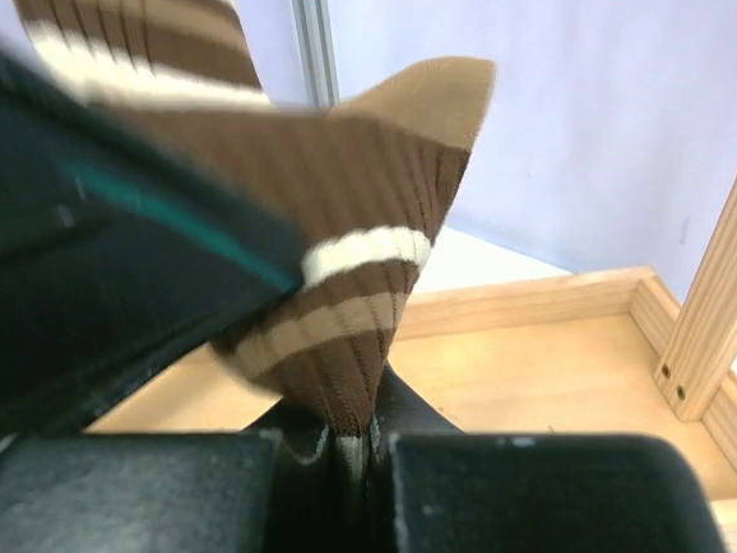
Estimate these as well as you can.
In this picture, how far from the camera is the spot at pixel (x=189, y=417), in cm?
44.7 centimeters.
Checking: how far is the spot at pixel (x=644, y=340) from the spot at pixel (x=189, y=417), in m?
0.427 meters.
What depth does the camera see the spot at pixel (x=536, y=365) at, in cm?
45.8 centimeters.
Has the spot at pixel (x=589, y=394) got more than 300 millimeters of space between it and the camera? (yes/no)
Yes.
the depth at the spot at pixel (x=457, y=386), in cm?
44.8 centimeters.
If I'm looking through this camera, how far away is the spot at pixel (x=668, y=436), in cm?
39.3 centimeters.
